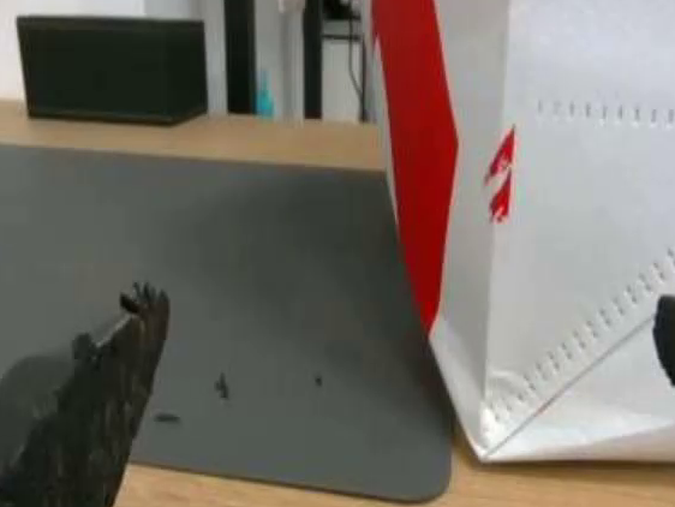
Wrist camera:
[request] Depth estimate for the point at (100, 251), please.
[reply] Roughly 18.5 inches.
[request] Depth estimate for the point at (36, 202), please.
[reply] Roughly 22.2 inches.
[request] Depth estimate for the point at (67, 83), please.
[reply] Roughly 35.3 inches.
